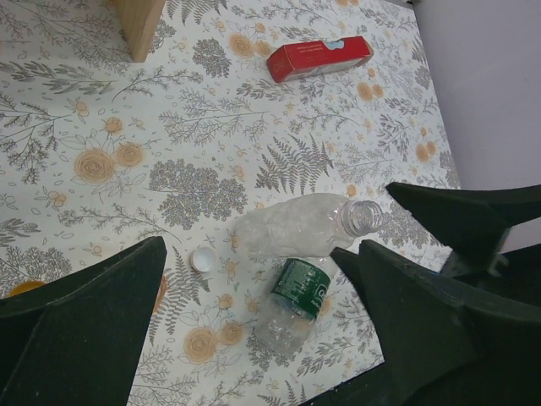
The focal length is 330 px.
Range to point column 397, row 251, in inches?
Somewhere near 23.2 inches.
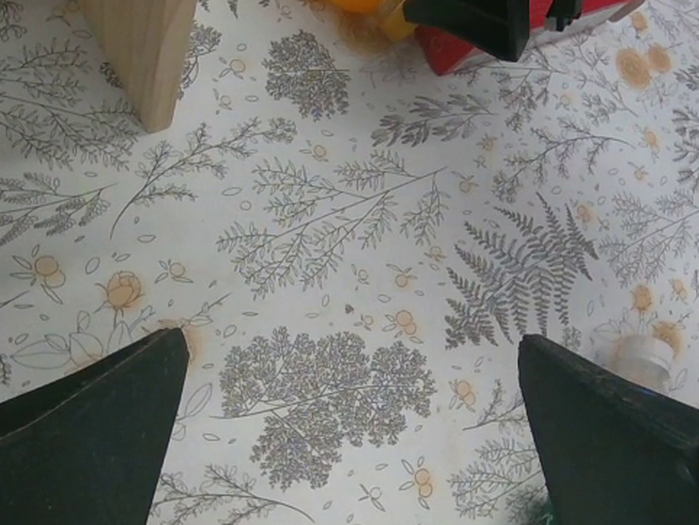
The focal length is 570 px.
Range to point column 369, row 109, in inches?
Somewhere near 15.1 inches.
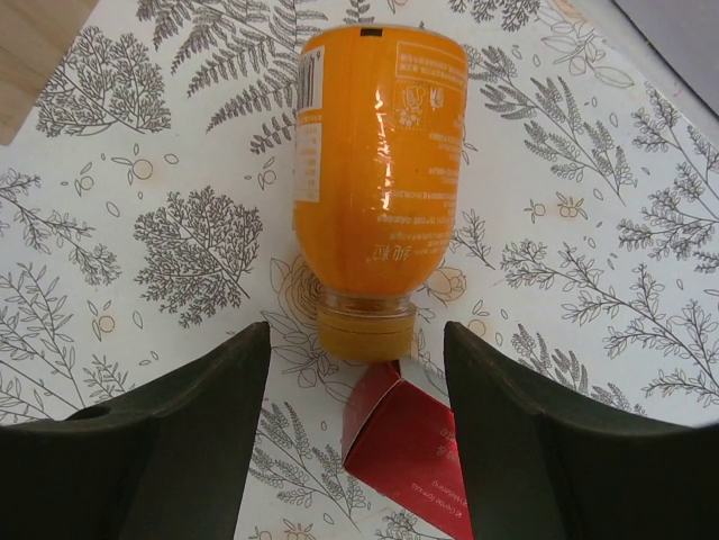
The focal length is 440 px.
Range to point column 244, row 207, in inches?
Somewhere near 8.0 inches.
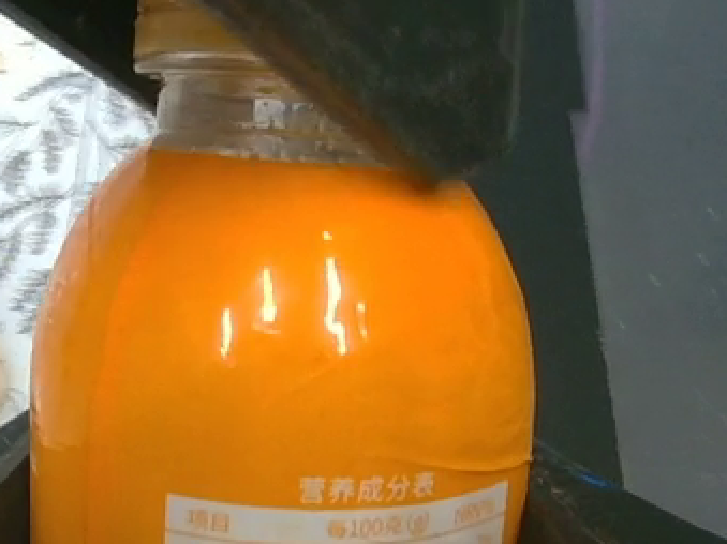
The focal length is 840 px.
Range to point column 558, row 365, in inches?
Somewhere near 13.1 inches.
